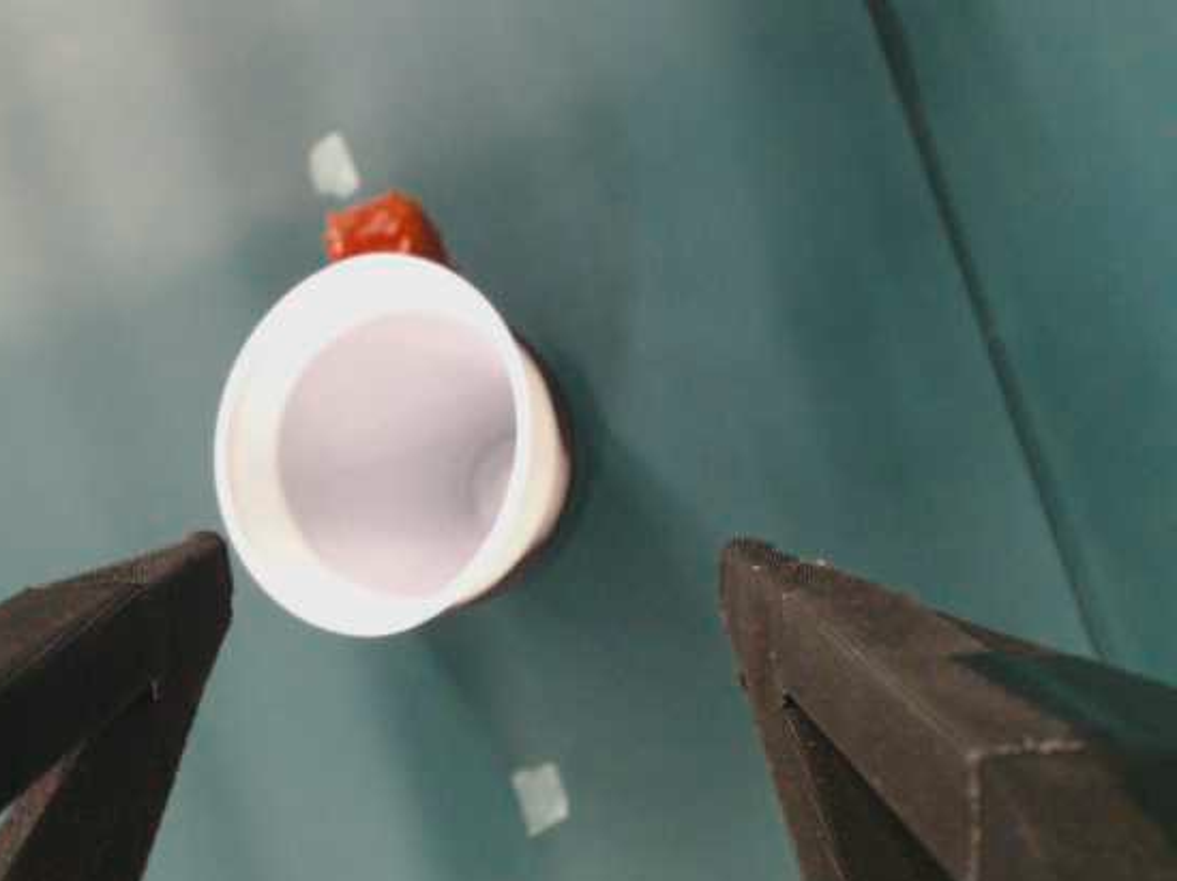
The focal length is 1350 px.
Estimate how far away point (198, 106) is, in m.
0.383
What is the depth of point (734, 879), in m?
0.362
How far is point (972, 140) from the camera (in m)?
0.355
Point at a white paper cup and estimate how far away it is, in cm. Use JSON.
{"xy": [393, 461], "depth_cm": 33.7}
